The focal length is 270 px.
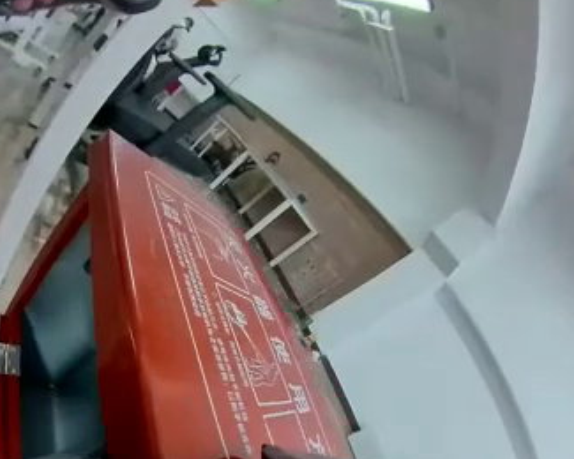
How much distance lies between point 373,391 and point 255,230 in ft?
6.699

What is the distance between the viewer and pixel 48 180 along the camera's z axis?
1.215 ft

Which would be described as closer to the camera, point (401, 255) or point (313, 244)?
point (401, 255)

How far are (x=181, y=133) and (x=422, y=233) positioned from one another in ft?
9.037

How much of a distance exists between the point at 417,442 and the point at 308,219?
2.550 meters

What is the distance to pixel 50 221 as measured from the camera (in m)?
0.709

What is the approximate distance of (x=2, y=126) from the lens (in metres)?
0.796

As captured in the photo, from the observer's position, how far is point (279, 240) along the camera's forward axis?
145.34 inches

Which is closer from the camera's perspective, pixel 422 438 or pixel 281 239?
pixel 422 438

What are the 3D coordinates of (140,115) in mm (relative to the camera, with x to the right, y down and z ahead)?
(-487, -444, 887)

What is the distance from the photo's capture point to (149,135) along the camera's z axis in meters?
0.910

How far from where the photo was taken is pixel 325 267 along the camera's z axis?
328.0cm

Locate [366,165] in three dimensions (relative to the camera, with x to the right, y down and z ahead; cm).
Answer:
(100.2, -81.8, 363.9)

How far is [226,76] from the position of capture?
5.655 meters

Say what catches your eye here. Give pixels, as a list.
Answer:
- red lid (193, 373)

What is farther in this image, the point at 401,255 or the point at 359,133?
the point at 359,133

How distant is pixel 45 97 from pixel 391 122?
3793 mm

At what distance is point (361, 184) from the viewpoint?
354.2 centimetres
